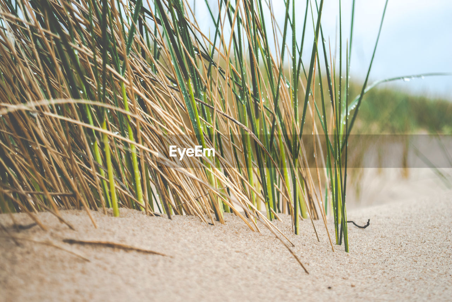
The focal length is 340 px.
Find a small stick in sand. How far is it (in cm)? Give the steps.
Pixel: (112, 245)
Endpoints: (63, 240), (170, 256)
Size in pixels = sqrt((170 - 63)^2 + (256 - 240)^2) = 108 px
Real size: about 11.0 cm
Depth = focal length * real size / size in pixels = 340 * 11.0 / 108 = 34.6 cm
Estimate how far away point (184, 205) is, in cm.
47.7
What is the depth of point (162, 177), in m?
0.448
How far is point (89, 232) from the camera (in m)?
0.360
